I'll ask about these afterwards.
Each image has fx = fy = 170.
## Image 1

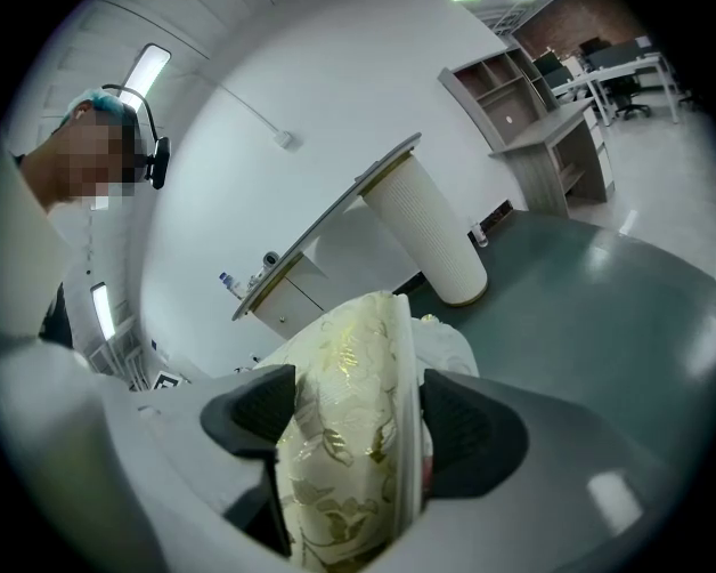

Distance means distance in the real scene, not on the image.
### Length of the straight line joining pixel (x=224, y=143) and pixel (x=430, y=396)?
65.4 inches.

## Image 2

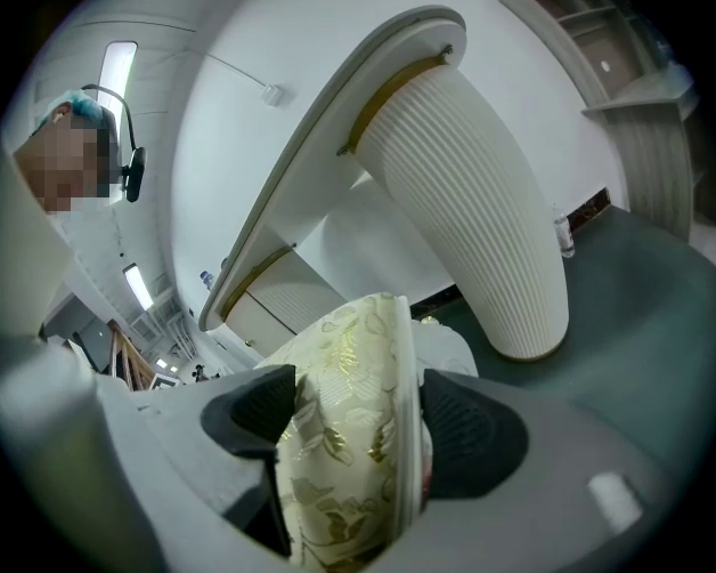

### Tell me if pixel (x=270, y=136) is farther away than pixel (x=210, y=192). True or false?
False.

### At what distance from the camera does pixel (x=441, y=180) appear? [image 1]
40.1 inches.

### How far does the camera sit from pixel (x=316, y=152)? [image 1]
37.2 inches.

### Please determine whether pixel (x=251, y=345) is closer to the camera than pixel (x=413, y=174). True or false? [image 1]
False.

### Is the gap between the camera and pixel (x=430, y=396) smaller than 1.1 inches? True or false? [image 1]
False.

